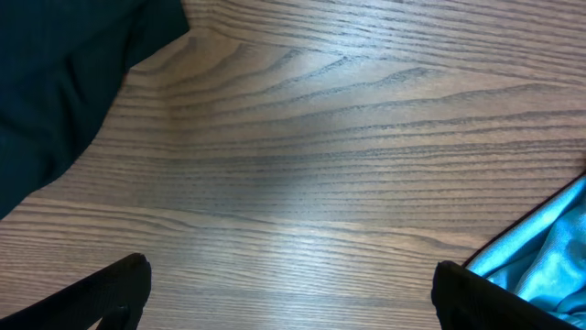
Quick check: fingertips to the black garment located at (74,42), along the approach axis, how far? Round it.
=> 10 centimeters
Would moving the gripper 7.3 centimeters in its pointing direction leave it still before the blue garment located at (532,262)? (yes/no)
=> yes
Would the gripper have to move left or right to meet the black garment located at (74,42)?
=> left
Determine if the blue garment located at (532,262) is positioned left of the end effector. (yes/no)
=> no
Vertically, in the tool's frame, how far is it from the tool tip's line to the black garment located at (74,42)? Round it.
=> 6 centimeters up
